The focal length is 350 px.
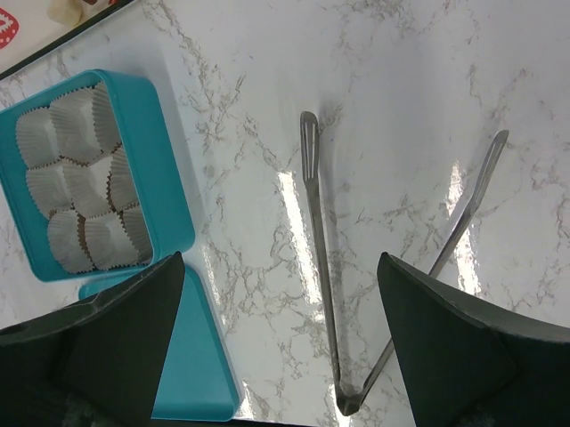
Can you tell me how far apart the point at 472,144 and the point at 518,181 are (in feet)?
0.137

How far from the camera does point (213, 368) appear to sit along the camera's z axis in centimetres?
39.5

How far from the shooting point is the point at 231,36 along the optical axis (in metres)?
0.303

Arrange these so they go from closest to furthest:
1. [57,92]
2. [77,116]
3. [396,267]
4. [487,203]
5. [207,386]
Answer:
[396,267] < [487,203] < [57,92] < [77,116] < [207,386]

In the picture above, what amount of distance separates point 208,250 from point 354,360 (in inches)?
7.07

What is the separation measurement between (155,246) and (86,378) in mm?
244

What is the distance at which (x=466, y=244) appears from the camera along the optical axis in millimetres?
272

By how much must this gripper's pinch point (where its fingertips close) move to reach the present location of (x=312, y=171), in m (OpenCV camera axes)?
(0.027, -0.058, 0.155)

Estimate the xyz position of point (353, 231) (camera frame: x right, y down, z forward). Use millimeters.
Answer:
(60, 15, 302)

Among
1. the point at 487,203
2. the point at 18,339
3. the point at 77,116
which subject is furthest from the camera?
the point at 77,116

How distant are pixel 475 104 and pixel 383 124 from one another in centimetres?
6.5

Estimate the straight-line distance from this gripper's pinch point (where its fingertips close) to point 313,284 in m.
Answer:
0.186

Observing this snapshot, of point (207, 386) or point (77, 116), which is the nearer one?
point (77, 116)

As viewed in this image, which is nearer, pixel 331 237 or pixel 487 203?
pixel 487 203

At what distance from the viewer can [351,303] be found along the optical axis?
0.317 m

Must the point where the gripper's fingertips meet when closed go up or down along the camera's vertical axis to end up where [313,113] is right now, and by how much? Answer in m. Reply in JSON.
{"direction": "up", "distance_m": 0.106}

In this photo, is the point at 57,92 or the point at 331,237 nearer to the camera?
the point at 331,237

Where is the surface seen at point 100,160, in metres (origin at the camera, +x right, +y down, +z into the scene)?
(-0.185, -0.054, 0.350)

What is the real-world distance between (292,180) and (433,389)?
23.2cm

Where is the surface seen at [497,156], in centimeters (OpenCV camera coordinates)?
(15.6, -4.3, 25.2)

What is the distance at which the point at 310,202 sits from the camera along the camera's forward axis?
0.310 m

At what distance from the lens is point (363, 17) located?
10.36 inches

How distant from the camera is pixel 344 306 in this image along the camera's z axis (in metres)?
0.320

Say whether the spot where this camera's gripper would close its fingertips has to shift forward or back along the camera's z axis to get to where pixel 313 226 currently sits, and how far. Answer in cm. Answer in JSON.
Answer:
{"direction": "forward", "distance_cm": 16.4}

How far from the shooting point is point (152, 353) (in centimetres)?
11.5

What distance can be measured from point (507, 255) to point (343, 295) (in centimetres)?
13.5

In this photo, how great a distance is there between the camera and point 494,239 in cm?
26.4
